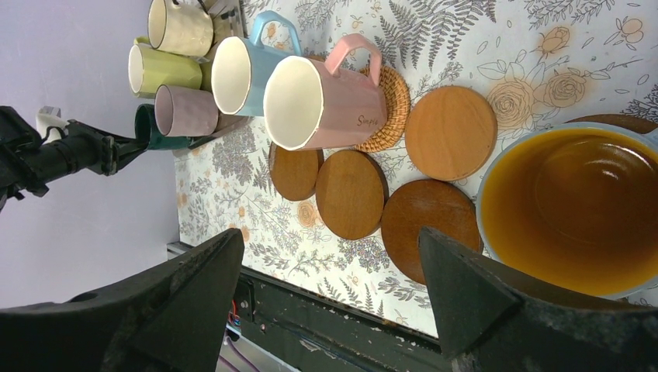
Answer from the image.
The straight-line distance between pixel column 361, row 40 and the blue mug at column 579, row 209 is 8.2 inches.
The straight-line distance between pixel column 521, row 37 and pixel column 147, row 211 is 33.8 inches.
The straight-line distance between pixel column 342, row 203 and pixel column 127, row 218 is 25.3 inches.
The straight-line distance between pixel column 106, row 253 and pixel column 201, row 157 is 13.6 inches.
Of the blue mug at column 579, row 209 and pixel column 106, row 253, the one farther from the camera is pixel column 106, row 253.
From where the picture was taken, pixel column 361, row 40 is about 10.6 inches away.
Between pixel column 342, row 203 and pixel column 521, row 37, the object deeper in the scene is pixel column 342, row 203.
